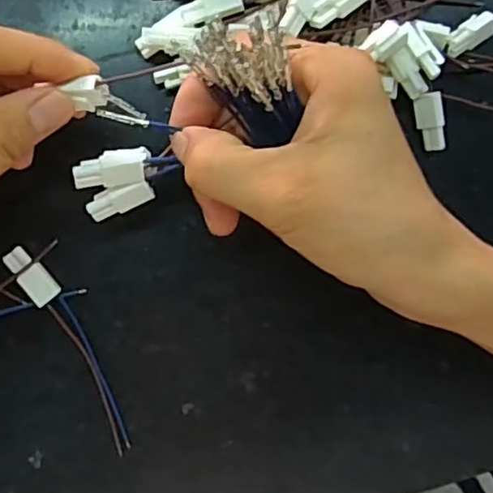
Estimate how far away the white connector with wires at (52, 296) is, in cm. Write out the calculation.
Edges: (11, 250), (129, 447)
Real size ≈ 9.4 cm
Size in the image = √((129 - 11)² + (447 - 250)²) = 230 px
Focal length ≈ 620 px
Depth = focal length × real size / size in the image = 620 × 9.4 / 230 = 25.3 cm
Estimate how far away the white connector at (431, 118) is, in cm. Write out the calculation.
Edges: (426, 93), (434, 151)
Real size ≈ 2.6 cm
Size in the image = √((434 - 426)² + (151 - 93)²) = 59 px
Depth = focal length × real size / size in the image = 620 × 2.6 / 59 = 27.3 cm
